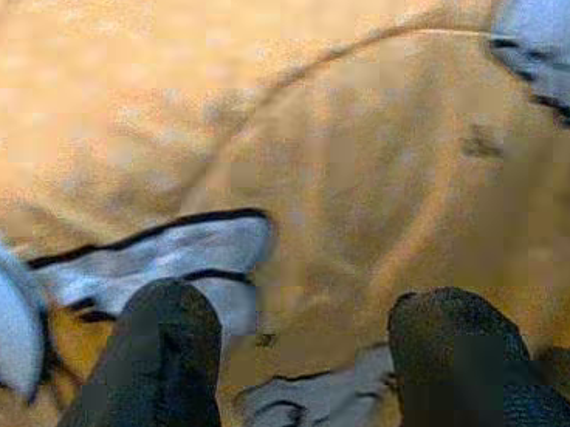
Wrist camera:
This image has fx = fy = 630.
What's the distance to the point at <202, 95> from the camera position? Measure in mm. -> Approx. 367 mm
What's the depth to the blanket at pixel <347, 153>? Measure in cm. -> Approx. 40.2 cm
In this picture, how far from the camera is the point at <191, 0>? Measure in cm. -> Approx. 40.2 cm
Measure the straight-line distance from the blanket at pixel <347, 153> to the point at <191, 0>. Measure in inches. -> Approx. 5.4 in
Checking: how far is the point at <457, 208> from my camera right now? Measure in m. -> Approx. 0.452 m
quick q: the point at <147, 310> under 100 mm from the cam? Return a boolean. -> True
